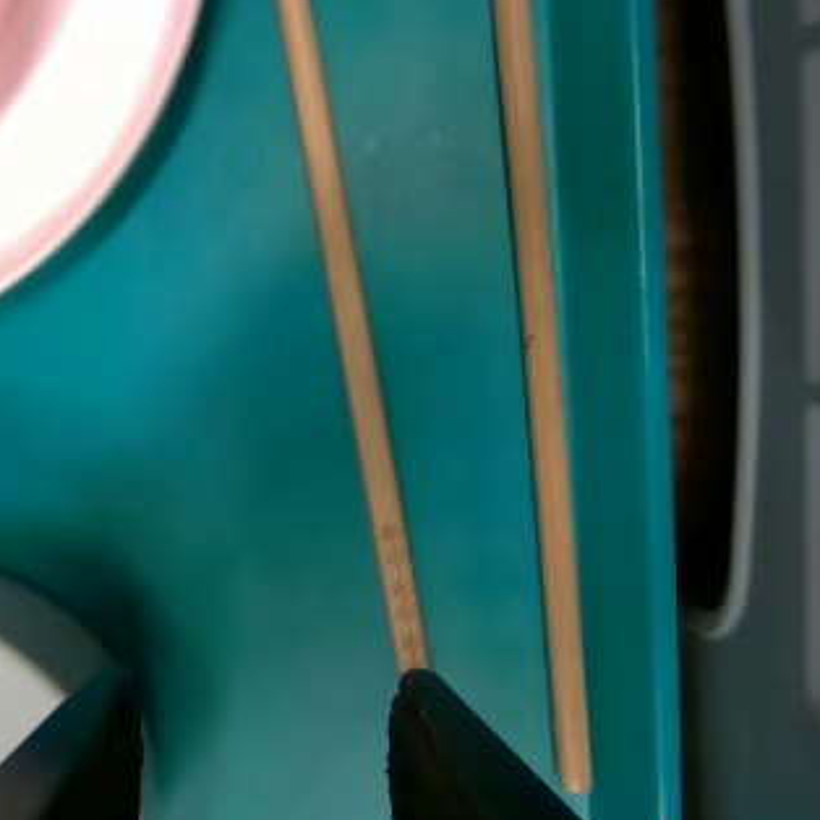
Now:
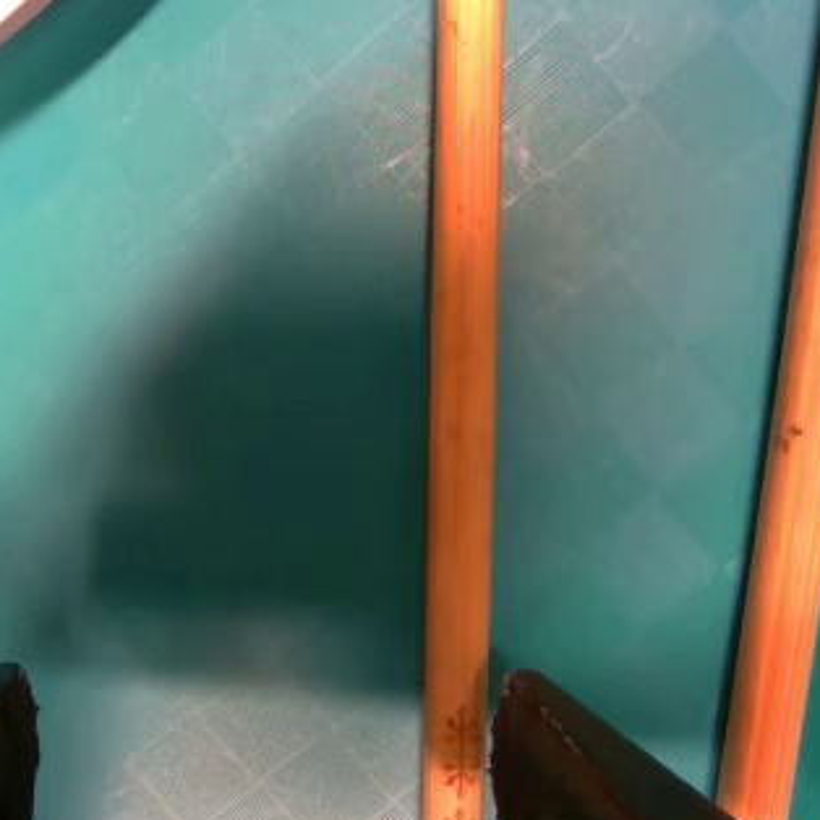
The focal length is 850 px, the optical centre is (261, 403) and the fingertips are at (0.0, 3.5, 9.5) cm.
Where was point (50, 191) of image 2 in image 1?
[122, 287]
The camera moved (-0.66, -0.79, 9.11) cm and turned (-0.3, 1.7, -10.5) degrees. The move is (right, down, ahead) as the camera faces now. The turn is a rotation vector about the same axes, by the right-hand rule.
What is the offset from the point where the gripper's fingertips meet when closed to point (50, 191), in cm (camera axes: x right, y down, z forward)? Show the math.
Match in image 1: (122, 287)
Lens distortion: small
Corrected for the turn = (122, 287) rotated by (0.3, -1.7, 10.5) degrees = (120, 256)
Shift in x = 120 - 50 = 70 px
Pixels from centre = 120 - 261 = -141 px
Depth = (focal length × move right - pixels from centre × move ahead) / shift = (850 × (-0.66) - (-141) × 9.11) / 70 = (-561 - (-1284.51)) / 70 = 723.51 / 70 = 10.3 cm
Right of the camera = (x - centre x) × depth / focal length = (50 - 261) × 10.3 / 850 = -2.6 cm
Down from the camera = (y - centre y) × depth / focal length = (191 - 403) × 10.3 / 850 = -2.6 cm
Offset = (right, down, depth) - fingertips = (-2.6, -2.6, 10.3) - (0.0, 3.5, 9.5) = (-2.6, -6.1, 0.8) cm
Between the fingers? no
